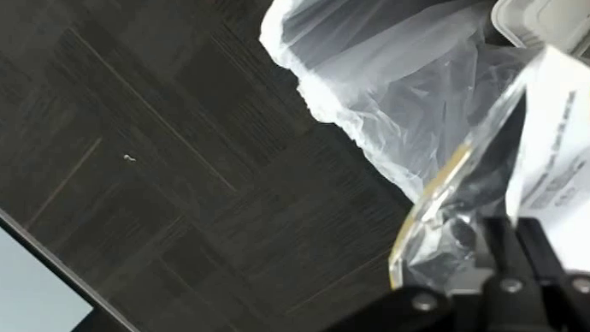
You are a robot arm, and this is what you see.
Looking at this photo, what's the depth of the bin at (315, 90)?
[a] 0.39 m
[b] 1.39 m
[c] 0.73 m
[c]
So how far away from us is point (26, 80) in this picture?
[a] 3.62 m
[b] 2.07 m
[b]
For this photo, is point (569, 174) or point (329, 137) closer to the camera?
[a] point (329, 137)
[b] point (569, 174)
[b]
Report the depth difference of point (309, 118) with respect to point (548, 270).
[a] 0.89 m
[b] 2.75 m
[c] 1.57 m
[d] 4.82 m
[c]
the depth at point (241, 9)?
[a] 0.76 m
[b] 0.17 m
[c] 1.61 m
[d] 0.35 m
[c]
how far away is point (281, 170) from the camera in this shot
[a] 3.20 m
[b] 1.83 m
[b]
